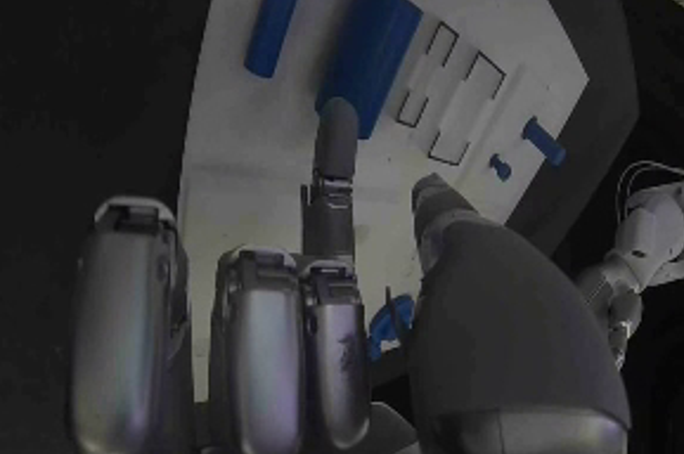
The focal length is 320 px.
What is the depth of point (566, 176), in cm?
45.6
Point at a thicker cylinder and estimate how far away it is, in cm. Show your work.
Location: (372, 39)
Edge pixels: (334, 42), (395, 68)
Span in the image = √((395 - 334)² + (68 - 42)²) = 66 px
True span ≈ 3.0 cm
Depth = focal length · true span / span in the image = 320 · 3.0 / 66 = 14.5 cm
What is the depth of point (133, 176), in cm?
13.5
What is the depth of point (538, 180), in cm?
39.4
